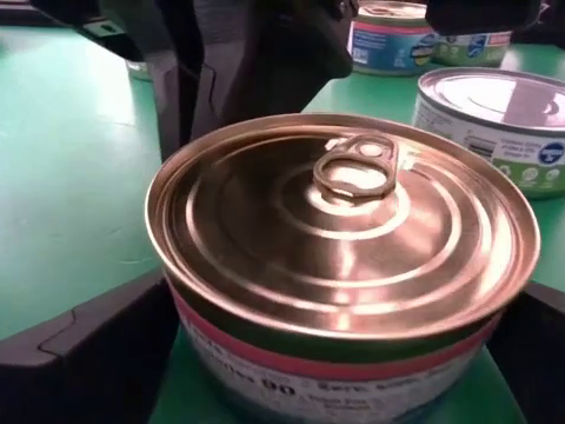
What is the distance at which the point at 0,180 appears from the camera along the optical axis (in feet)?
0.540

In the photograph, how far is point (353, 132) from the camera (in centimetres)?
11.1

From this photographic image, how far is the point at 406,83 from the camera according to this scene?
0.932 feet

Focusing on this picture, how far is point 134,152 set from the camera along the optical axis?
0.187m

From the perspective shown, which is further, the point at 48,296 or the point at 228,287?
the point at 48,296

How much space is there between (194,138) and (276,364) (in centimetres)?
6.5

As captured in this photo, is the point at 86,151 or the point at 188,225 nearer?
the point at 188,225

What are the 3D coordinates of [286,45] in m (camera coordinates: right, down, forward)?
(0.001, -0.049, 0.111)

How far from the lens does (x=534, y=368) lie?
78 mm

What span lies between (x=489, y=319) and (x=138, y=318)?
68 mm

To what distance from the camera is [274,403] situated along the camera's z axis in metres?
0.074

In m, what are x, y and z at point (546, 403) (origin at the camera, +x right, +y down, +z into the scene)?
(0.054, 0.039, 0.075)

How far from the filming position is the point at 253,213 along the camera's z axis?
0.286 feet

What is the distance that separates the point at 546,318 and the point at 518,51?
40.1 centimetres

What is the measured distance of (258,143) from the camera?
106 mm

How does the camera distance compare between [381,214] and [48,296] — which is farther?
[48,296]

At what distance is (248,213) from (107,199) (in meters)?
0.092

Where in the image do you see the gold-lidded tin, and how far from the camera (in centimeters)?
(343,230), 8.3 centimeters
